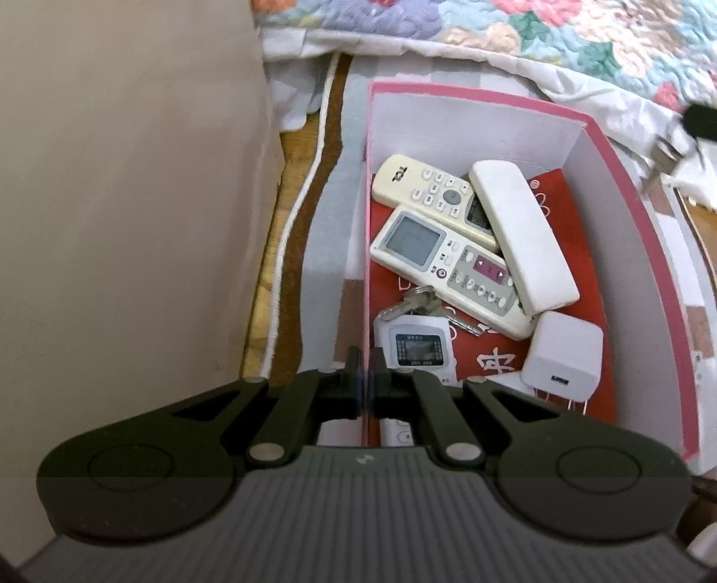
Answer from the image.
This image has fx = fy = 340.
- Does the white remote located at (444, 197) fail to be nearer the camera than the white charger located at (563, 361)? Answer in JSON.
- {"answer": "yes"}
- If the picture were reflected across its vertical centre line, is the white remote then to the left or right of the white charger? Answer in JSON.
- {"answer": "right"}
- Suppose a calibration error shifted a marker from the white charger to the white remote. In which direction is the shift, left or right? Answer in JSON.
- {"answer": "left"}
